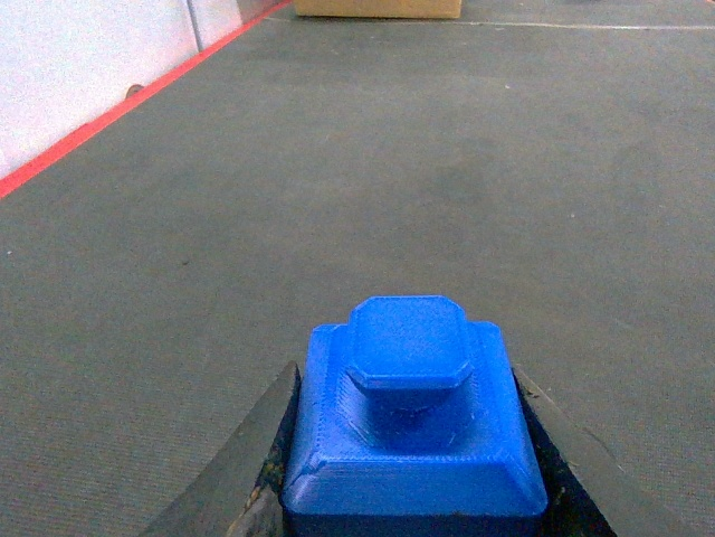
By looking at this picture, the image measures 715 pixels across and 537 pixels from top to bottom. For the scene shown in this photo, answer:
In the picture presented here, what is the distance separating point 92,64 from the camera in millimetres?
712

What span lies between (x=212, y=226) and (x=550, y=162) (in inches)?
16.17

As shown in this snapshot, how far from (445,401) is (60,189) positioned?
615 millimetres

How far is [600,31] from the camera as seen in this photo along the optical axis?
1.070 meters

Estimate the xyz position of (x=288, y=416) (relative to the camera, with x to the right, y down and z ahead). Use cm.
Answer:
(-1.4, 2.4, 7.8)

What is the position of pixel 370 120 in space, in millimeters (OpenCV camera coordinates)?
(0, -239, 678)

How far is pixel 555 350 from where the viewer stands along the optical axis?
0.331 metres

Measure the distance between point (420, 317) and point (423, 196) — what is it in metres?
0.439

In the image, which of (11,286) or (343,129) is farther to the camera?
(343,129)

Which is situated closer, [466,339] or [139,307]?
[466,339]

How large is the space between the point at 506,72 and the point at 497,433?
913 millimetres

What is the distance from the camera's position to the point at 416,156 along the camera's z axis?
58.3 centimetres

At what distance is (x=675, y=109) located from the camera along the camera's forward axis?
69.2 cm

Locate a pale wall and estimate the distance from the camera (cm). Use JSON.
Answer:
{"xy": [77, 66], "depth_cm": 68.5}

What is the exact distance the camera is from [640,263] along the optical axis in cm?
40.7

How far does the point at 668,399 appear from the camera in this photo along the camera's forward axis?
0.973 ft

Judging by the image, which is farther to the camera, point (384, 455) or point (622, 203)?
point (622, 203)

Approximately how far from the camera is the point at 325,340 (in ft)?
0.305
